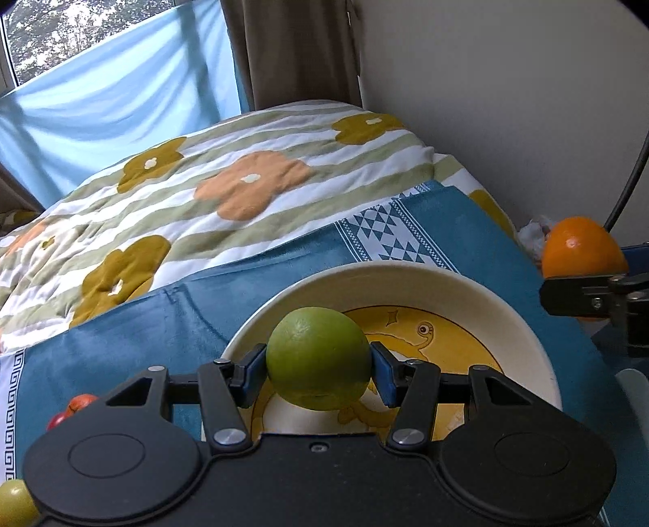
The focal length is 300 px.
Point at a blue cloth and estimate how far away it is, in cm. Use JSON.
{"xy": [158, 81], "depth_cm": 99.9}
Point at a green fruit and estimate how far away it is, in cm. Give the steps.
Pixel: (319, 357)
Endpoints: (266, 358), (371, 358)
Span in pixels = 371 − 266 = 105 px
True span ≈ 4.7 cm
Distance = focal length × true span ÷ span in pixels = 300 × 4.7 ÷ 105 = 13.4 cm
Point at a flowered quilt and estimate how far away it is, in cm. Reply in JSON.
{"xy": [219, 194], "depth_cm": 68.0}
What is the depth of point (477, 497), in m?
0.039
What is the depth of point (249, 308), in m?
0.233
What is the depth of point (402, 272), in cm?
19.9
